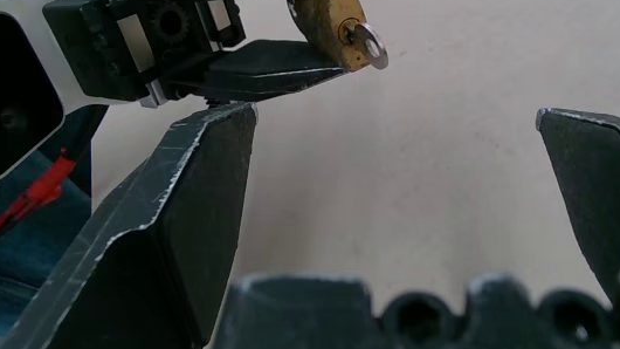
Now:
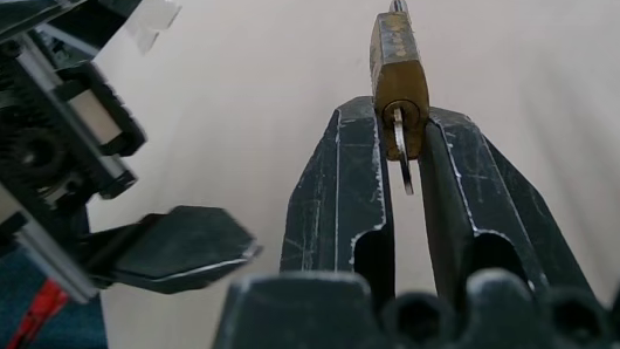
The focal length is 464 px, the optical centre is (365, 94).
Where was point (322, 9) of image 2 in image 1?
[376, 2]
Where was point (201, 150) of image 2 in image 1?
hidden
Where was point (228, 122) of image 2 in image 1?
hidden
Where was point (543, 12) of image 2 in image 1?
[583, 44]
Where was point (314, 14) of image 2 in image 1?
[368, 4]
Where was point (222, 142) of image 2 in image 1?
hidden
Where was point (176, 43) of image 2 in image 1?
hidden
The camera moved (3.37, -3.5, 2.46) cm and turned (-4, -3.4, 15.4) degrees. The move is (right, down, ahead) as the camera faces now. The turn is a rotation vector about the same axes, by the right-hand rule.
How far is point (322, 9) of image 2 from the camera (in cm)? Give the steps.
In image 1: (376, 2)
Lens distortion: small
Corrected for the turn = (376, 2) rotated by (4, 3.4, -15.4) degrees = (374, -35)
Shift in x = 374 − 322 = 52 px
Pixels from centre = 374 − 365 = 9 px
Depth = (focal length × move right − pixels from centre × move ahead) / shift = (464 × 3.37 − 9 × 2.46) / 52 = (1563.68 − 22.14) / 52 = 1541.54 / 52 = 29.6 cm
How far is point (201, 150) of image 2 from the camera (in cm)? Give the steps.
In image 1: hidden, so can't triangulate
Depth ≈ 29.1 cm
